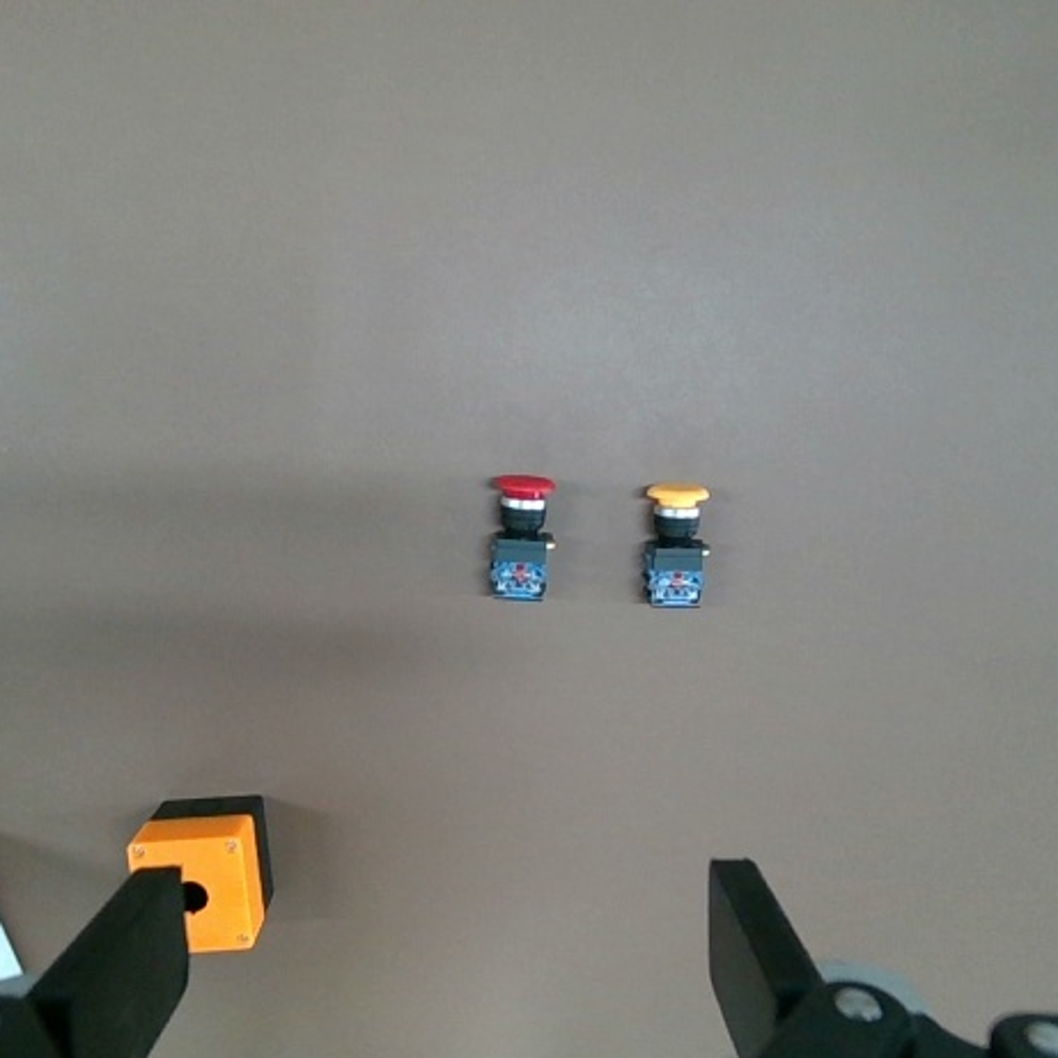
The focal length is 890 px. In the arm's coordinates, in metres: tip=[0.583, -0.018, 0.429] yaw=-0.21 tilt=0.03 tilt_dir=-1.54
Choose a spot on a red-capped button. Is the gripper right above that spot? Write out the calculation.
Red-capped button: at (529, 487)
Going straight down, the gripper lands at: (478, 550)
Error right in the image ≈ 0.033 m
Error up in the image ≈ 0.044 m
Image right, in the arm's axes = (cos(yaw), sin(yaw)) = (cos(-0.21), sin(-0.21)) = (0.978, -0.208)
Image up, in the arm's axes = (-sin(yaw), cos(yaw)) = (0.208, 0.978)
Move = error right · image right + error up · image up = 0.033 · (0.978, -0.208) + 0.044 · (0.208, 0.978) = (0.041, 0.036) m
New position = tip + move = (0.583, -0.018) + (0.041, 0.036) = (0.624, 0.018) m
Distance to move = √(0.041² + 0.036²) = 0.055 m
Lined up (within 0.02 m)? 0.055 ≥ 0.02, so no
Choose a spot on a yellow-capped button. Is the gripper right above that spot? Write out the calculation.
Yellow-capped button: at (675, 494)
Going straight down, the gripper lands at: (478, 550)
Error right in the image ≈ 0.126 m
Error up in the image ≈ 0.038 m
Image right, in the arm's axes = (cos(yaw), sin(yaw)) = (cos(-0.21), sin(-0.21)) = (0.978, -0.208)
Image up, in the arm's axes = (-sin(yaw), cos(yaw)) = (0.208, 0.978)
Move = error right · image right + error up · image up = 0.126 · (0.978, -0.208) + 0.038 · (0.208, 0.978) = (0.131, 0.011) m
New position = tip + move = (0.583, -0.018) + (0.131, 0.011) = (0.714, -0.007) m
Distance to move = √(0.131² + 0.011²) = 0.131 m
Lined up (within 0.02 m)? 0.131 ≥ 0.02, so no
